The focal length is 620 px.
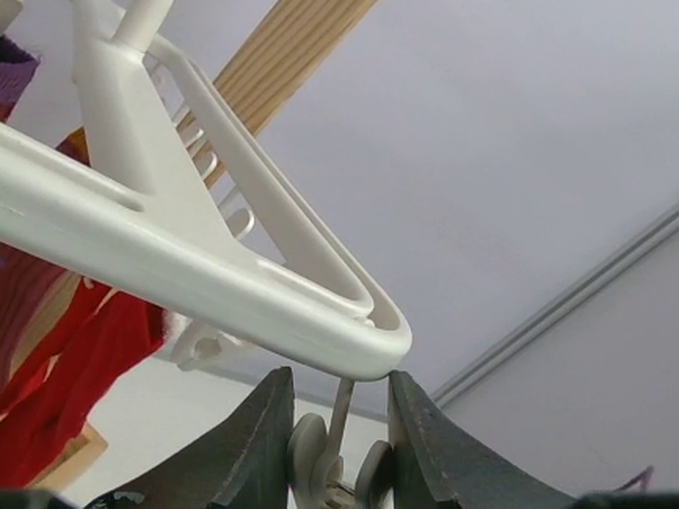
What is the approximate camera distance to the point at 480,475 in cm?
8.1

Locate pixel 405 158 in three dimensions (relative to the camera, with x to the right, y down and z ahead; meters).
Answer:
(0.081, -0.116, 0.769)

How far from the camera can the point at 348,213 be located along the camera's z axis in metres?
0.805

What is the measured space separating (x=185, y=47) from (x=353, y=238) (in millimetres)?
334

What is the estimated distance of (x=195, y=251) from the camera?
12.2 centimetres

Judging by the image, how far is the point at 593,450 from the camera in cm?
94.1

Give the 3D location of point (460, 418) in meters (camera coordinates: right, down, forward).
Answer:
(0.232, 0.316, 1.157)

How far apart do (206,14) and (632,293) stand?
2.569ft

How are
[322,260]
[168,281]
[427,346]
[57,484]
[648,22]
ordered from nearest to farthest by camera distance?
[168,281] < [322,260] < [57,484] < [648,22] < [427,346]

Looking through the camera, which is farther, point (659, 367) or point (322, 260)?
point (659, 367)

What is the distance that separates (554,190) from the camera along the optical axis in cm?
87.6

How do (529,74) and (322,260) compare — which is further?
(529,74)

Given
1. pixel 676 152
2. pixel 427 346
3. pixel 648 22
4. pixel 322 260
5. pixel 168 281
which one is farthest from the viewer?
pixel 427 346

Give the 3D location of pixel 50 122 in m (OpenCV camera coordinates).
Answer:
(-0.286, -0.130, 0.624)

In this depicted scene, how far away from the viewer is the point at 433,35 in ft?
2.190

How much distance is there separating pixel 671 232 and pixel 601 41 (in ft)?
1.296

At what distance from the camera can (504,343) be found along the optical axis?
111.1cm

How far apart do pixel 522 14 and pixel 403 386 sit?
64.6 cm

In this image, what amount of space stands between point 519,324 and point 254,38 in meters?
0.790

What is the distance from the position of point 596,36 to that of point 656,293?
0.449 m

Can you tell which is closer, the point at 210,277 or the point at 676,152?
the point at 210,277

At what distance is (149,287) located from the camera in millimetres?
118

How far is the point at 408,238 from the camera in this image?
2.844 ft
